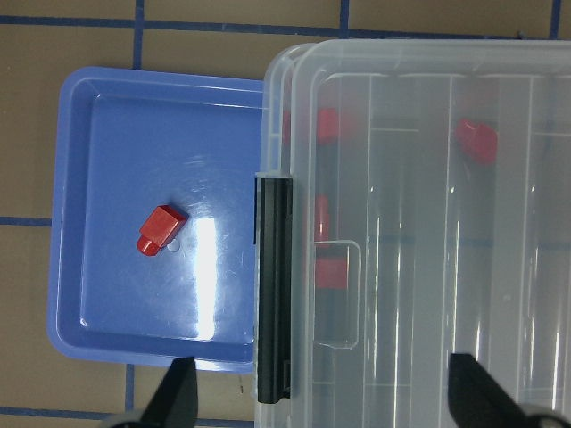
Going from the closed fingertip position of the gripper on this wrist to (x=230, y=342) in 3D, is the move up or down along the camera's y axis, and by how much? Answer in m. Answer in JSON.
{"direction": "down", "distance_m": 0.094}

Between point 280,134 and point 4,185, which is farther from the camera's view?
point 4,185

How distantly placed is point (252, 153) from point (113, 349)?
0.276 metres

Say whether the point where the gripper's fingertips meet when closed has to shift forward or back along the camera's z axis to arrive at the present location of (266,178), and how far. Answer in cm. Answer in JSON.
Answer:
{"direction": "forward", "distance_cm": 14.6}

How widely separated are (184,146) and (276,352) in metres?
0.270

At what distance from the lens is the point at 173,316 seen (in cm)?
49.1

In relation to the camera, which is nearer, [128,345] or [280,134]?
[280,134]

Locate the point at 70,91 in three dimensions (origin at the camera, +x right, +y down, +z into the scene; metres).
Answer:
(-0.236, -0.135, 0.449)

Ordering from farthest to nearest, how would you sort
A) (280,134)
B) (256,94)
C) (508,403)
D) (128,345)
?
(128,345), (256,94), (280,134), (508,403)

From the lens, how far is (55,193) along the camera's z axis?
1.500 ft

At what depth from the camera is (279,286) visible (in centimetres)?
31.5

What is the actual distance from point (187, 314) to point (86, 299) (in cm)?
12.1

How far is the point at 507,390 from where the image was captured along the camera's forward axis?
343mm

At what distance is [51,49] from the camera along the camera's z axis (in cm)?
47.6

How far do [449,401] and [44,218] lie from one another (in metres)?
0.489

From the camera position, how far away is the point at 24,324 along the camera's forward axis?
19.52 inches

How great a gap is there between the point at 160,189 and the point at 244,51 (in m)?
0.187

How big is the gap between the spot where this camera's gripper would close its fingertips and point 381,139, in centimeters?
21.7

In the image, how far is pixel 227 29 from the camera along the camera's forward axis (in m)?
0.473

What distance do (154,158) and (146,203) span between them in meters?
0.054

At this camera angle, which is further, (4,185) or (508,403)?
(4,185)

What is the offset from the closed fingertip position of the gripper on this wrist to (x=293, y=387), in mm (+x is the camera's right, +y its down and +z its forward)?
(-8, 75, 158)

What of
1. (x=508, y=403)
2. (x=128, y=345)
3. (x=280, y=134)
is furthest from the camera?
(x=128, y=345)

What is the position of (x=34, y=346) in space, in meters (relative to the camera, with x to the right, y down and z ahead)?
(-0.306, 0.158, 0.497)

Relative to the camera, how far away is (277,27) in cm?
47.2

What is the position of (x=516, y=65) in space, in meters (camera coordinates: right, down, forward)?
(0.171, -0.112, 0.309)

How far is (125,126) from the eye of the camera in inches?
18.84
